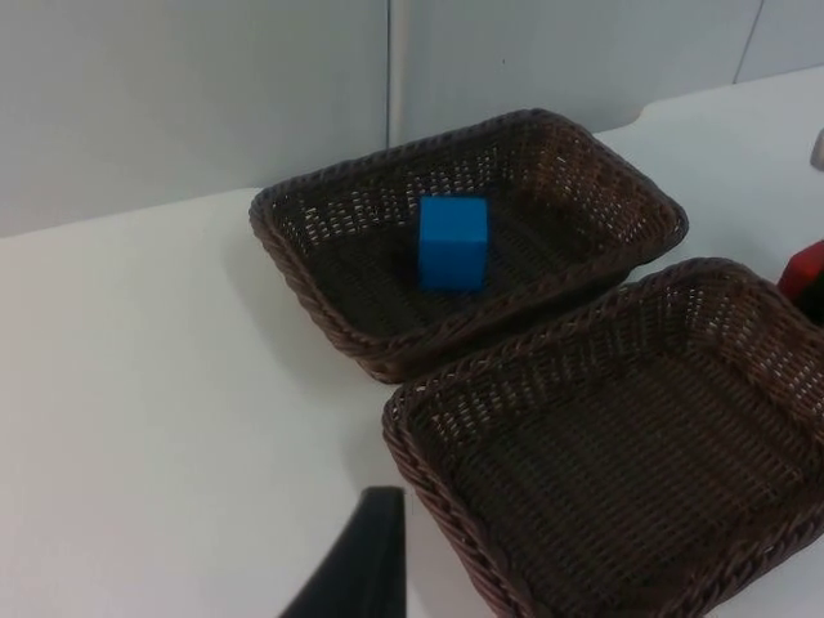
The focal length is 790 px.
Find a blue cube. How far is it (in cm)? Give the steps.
Position in the image: (453, 222)
Edges: (453, 197), (453, 290)
Size in the image = 290 - 197 = 93 px
True size: about 6.9 cm
Distance = focal length * true size / size in the image = 790 * 6.9 / 93 = 58.6 cm
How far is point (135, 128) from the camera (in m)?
0.62
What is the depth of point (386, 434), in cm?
45.3
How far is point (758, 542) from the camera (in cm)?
41.7
